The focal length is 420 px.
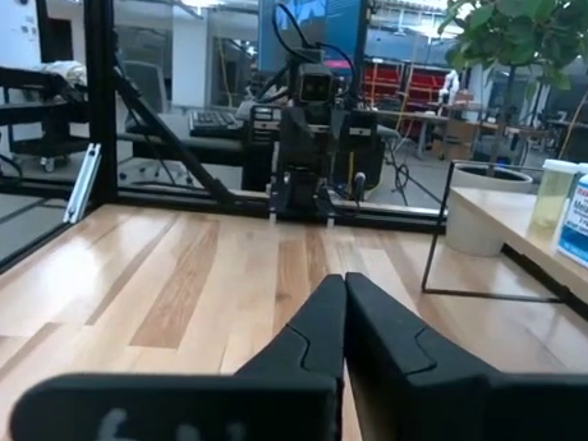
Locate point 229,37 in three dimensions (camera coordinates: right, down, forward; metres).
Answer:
(-0.540, -1.535, 3.486)

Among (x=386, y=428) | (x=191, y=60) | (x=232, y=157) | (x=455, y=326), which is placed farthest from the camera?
(x=191, y=60)

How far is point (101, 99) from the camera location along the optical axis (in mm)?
710

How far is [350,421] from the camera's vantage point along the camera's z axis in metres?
0.319

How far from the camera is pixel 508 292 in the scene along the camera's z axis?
1.931ft

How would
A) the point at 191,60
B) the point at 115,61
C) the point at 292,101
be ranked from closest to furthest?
the point at 292,101 → the point at 115,61 → the point at 191,60

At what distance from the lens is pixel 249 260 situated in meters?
0.608

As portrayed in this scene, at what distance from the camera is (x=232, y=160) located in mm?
1093

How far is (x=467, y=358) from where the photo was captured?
0.204ft

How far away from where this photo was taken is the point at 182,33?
356.0cm

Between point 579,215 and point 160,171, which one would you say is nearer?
point 579,215

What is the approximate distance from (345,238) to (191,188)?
33.0 cm

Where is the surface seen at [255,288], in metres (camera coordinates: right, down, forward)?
(-0.049, 0.086, 0.529)

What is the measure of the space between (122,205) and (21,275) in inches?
11.52

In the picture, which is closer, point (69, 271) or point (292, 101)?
point (69, 271)

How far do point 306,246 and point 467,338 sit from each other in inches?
11.66

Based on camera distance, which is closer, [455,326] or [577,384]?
[577,384]

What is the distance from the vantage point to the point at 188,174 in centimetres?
84.0

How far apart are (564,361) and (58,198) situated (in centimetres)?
80.2

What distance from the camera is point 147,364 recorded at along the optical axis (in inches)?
14.82

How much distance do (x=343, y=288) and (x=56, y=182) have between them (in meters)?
0.791

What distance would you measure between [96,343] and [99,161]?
43.9cm

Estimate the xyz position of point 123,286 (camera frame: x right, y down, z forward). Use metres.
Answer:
(-0.205, 0.080, 0.502)
